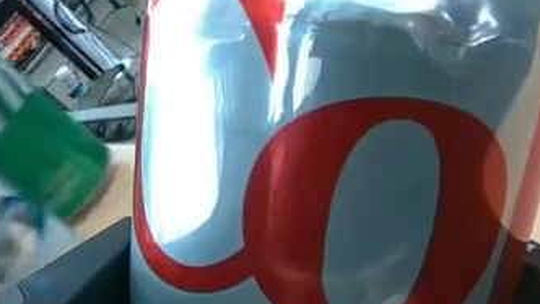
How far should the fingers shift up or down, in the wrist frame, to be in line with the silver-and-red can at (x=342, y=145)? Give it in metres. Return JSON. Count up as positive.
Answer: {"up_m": 0.035}
